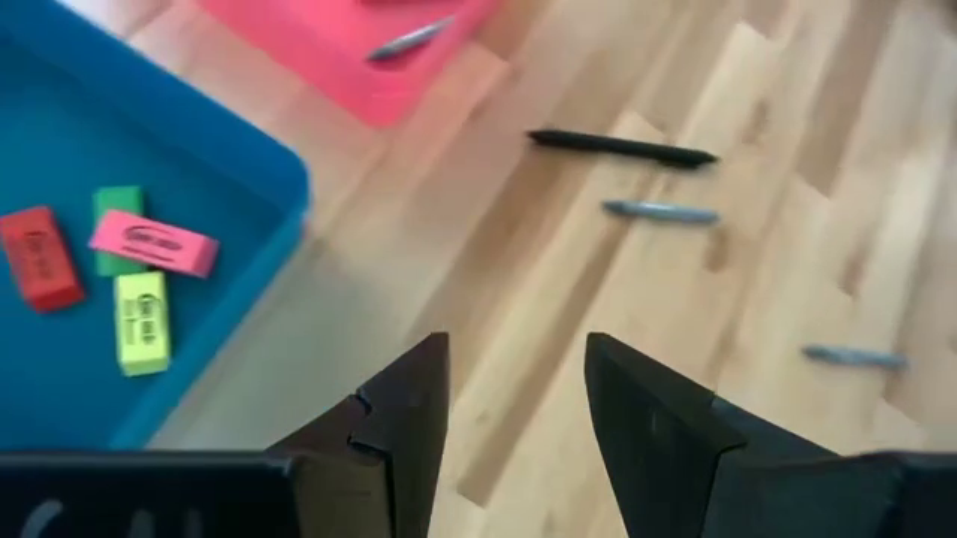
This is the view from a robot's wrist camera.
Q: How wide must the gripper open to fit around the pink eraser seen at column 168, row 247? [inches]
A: 0.8 in
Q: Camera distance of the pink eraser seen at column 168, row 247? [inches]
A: 9.5 in
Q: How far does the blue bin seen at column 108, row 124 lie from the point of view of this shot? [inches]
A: 10.2 in
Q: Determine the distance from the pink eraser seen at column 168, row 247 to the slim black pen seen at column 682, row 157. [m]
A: 0.326 m
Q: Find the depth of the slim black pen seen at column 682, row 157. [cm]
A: 34.5 cm
